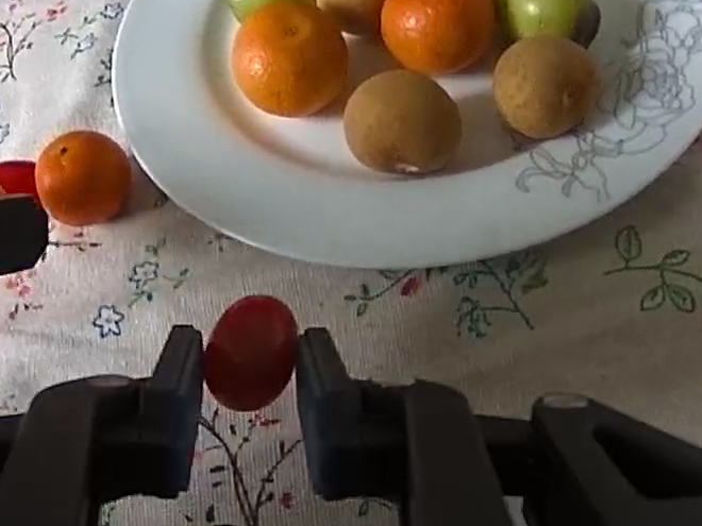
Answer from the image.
Would the left-right distance between the brown kiwi-like fruit at (400,119) and the small red tomato at (252,344) start shrinking if the brown kiwi-like fruit at (400,119) rolled toward the right of the picture?

no

If you stuck a marker halfway between the brown kiwi-like fruit at (400,119) and the small red tomato at (252,344), which side of the marker would the small red tomato at (252,344) be on, right or left?

left

